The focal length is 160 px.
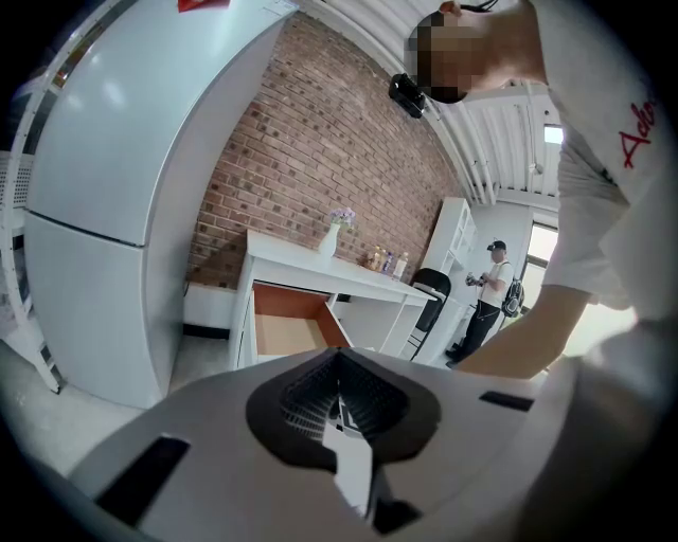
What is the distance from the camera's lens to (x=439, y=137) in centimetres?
139.1

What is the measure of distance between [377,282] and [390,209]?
0.919 m

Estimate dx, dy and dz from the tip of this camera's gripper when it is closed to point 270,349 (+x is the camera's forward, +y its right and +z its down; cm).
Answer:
(31.9, -20.9, 18.5)

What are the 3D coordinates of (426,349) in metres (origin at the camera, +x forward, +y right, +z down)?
(1.454, 0.919, 0.837)

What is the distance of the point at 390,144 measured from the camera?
1116mm

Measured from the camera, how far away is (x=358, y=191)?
1.118 meters

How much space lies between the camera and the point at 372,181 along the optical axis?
1149 millimetres

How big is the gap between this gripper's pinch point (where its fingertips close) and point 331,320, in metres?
0.474

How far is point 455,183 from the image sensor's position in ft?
6.029

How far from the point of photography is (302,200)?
93.7 cm

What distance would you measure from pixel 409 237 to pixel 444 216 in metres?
0.571

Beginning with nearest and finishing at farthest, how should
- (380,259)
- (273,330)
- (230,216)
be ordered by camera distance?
(273,330) → (230,216) → (380,259)

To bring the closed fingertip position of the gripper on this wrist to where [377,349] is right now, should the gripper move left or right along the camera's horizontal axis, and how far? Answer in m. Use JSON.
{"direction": "right", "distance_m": 0.246}

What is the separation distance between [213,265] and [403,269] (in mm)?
1223

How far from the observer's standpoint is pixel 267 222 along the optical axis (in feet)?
2.862

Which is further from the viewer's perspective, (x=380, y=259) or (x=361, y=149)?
(x=380, y=259)

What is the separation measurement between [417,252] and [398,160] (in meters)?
1.038

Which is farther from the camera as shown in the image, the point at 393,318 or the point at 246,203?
the point at 393,318

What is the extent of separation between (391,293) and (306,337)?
19.57 inches

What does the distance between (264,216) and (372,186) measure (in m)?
0.836

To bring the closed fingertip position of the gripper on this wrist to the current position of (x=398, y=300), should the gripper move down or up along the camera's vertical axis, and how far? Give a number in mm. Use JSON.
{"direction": "down", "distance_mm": 121}

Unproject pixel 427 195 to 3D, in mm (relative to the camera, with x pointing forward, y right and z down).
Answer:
(1563, 994, -838)

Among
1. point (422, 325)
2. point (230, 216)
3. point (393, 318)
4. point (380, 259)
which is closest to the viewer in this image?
point (230, 216)

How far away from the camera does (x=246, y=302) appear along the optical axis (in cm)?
43.3

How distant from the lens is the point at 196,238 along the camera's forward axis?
0.687 m

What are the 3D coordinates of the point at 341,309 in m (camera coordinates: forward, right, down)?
(1.229, 0.025, 0.310)

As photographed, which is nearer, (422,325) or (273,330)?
(273,330)
